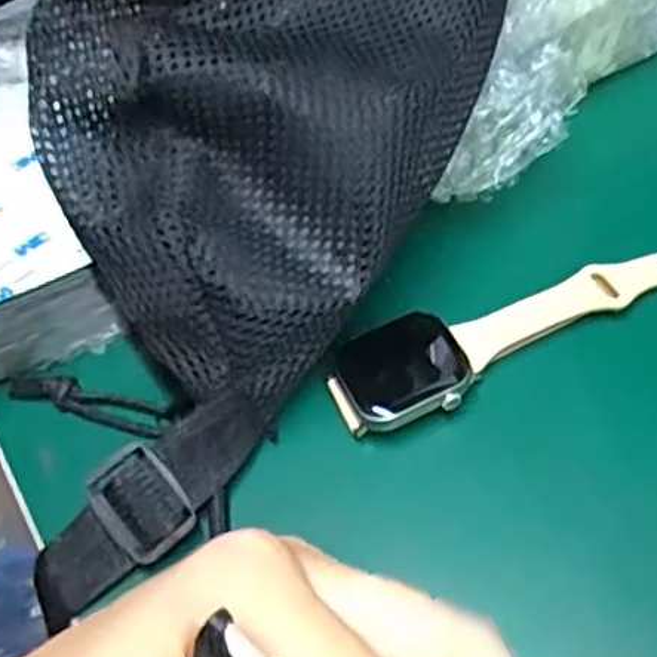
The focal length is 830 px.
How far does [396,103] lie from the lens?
270 mm

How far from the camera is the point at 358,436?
0.888 ft

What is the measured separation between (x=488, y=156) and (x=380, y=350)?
3.33 inches

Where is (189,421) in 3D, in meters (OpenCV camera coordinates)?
(-0.042, 0.028, 0.266)

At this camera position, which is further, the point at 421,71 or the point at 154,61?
the point at 421,71

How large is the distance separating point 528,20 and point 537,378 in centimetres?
14.5

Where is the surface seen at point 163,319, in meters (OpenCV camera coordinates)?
(-0.048, -0.003, 0.255)

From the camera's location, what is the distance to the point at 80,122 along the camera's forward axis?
247mm

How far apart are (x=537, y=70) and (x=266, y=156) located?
0.127 metres

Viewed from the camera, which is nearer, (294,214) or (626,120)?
(294,214)

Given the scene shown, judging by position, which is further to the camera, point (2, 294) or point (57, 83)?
point (2, 294)

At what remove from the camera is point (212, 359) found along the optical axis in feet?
0.851

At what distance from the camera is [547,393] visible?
28.0cm

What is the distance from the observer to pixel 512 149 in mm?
298

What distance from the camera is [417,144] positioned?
27.2cm

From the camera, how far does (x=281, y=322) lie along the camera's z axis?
0.831 feet

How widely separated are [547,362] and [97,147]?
0.159 meters

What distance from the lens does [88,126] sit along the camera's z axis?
0.812ft

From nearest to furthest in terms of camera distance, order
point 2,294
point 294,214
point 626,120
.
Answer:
1. point 294,214
2. point 2,294
3. point 626,120

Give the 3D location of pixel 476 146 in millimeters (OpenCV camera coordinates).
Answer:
(56, -69, 307)

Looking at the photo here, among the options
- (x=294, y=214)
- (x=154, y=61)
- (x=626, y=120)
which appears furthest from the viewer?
(x=626, y=120)

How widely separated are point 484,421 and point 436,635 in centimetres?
13.1

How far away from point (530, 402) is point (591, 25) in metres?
0.171
